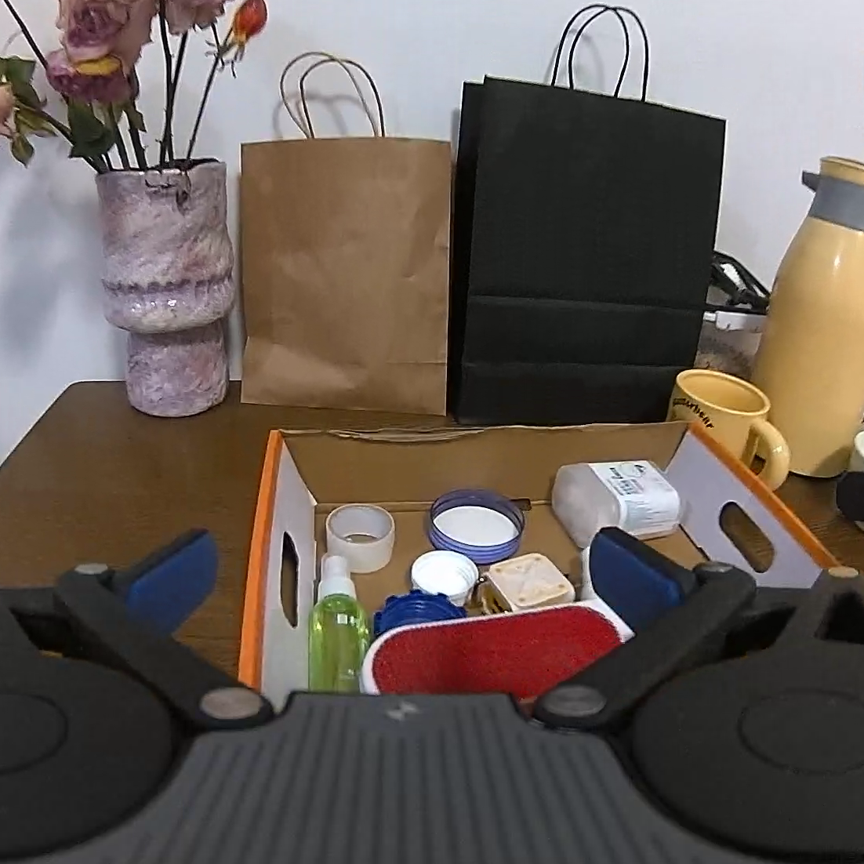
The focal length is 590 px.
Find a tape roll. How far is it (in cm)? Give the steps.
Location: (359, 535)
Opposite edges: (325, 537), (395, 541)
Apparent span = sqrt((395 - 325)^2 + (541 - 537)^2) = 70 px
True span: about 4.5 cm
Depth = focal length * true span / apparent span = 590 * 4.5 / 70 = 37.9 cm
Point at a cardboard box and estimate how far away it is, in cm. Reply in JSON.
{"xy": [283, 493], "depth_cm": 34.8}
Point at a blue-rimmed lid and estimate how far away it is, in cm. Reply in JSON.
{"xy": [476, 524], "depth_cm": 40.3}
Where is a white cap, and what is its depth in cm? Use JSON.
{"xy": [444, 575], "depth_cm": 34.0}
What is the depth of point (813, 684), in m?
0.052
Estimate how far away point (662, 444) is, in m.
0.434
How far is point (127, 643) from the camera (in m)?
0.070
